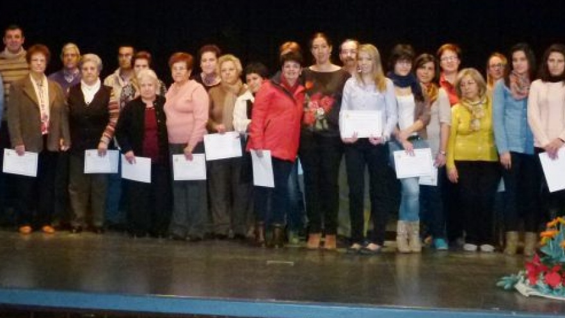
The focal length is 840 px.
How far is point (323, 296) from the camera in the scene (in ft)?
11.7

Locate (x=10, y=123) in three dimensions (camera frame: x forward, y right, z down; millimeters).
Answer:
(5891, -1945, -253)

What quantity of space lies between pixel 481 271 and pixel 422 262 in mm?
406

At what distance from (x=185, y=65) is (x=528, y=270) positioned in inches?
110

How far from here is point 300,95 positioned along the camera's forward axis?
5.40 meters

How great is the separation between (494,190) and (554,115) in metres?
0.62

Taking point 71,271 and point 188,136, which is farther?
point 188,136

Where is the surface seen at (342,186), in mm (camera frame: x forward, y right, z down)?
(5808, 407, 190)

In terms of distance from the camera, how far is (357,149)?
5.33 m

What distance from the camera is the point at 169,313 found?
11.0 feet

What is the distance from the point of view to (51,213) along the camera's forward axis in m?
5.99

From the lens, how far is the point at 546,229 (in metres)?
5.65

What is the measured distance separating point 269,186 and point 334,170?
43cm

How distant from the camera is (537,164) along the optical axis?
549 cm

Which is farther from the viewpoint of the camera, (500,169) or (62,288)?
(500,169)

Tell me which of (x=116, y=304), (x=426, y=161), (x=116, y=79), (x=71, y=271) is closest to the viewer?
(x=116, y=304)

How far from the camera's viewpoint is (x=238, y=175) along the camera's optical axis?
19.0 feet

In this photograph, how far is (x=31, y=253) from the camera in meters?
4.78

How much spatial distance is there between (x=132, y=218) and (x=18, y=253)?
1.19 meters

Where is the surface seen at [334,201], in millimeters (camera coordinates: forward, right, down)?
(5386, 333, 270)

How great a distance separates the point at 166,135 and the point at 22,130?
1.06 metres

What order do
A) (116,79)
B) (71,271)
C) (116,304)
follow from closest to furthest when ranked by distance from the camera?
(116,304) < (71,271) < (116,79)

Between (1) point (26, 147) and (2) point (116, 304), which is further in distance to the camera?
(1) point (26, 147)
